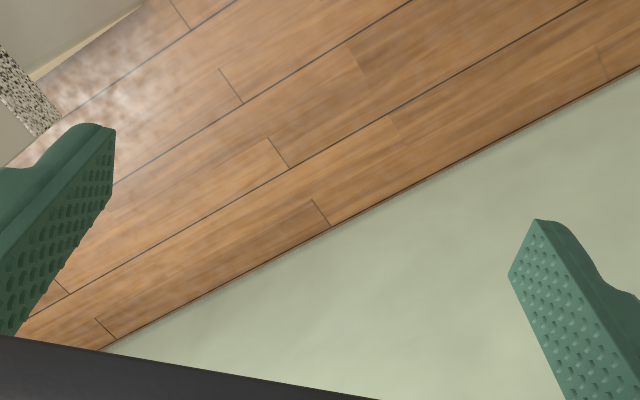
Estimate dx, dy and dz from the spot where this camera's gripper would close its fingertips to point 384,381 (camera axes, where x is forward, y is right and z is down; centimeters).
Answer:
(102.0, 13.2, 37.2)

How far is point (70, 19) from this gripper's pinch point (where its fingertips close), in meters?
1.106

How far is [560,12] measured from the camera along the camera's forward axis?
4.886 ft

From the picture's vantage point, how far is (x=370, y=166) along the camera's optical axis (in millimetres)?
1706

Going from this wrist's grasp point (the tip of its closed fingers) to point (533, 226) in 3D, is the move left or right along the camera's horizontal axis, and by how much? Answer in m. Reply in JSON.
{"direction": "right", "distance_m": 0.056}

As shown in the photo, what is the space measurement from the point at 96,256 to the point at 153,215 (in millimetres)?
261

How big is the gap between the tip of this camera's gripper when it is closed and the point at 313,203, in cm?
161.5

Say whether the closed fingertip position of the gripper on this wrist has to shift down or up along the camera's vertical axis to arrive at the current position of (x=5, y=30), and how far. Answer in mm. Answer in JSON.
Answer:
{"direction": "up", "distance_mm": 268}

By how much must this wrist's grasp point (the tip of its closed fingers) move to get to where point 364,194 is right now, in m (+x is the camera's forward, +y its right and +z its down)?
(1.598, 0.136, -0.019)

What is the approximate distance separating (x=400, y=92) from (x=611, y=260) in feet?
2.409

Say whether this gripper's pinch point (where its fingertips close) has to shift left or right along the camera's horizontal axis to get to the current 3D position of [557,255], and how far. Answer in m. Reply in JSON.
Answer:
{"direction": "right", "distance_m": 0.056}

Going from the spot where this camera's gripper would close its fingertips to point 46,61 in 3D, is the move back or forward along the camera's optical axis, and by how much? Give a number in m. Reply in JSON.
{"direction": "forward", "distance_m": 0.809}

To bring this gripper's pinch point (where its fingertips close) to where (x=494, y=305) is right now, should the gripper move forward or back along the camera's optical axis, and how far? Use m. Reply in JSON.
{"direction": "forward", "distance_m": 1.016}

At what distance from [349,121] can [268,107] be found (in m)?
0.235

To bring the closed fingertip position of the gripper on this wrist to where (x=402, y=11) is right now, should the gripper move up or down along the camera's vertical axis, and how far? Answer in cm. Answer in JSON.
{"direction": "up", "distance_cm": 49.5}

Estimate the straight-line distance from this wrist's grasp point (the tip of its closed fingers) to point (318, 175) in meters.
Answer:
1.571

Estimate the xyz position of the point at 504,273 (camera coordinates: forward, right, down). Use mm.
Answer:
(1226, 397, 158)

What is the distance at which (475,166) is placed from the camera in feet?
5.366

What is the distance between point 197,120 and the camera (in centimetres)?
164.1

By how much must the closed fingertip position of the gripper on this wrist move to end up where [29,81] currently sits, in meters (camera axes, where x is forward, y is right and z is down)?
(0.564, -0.367, -0.151)
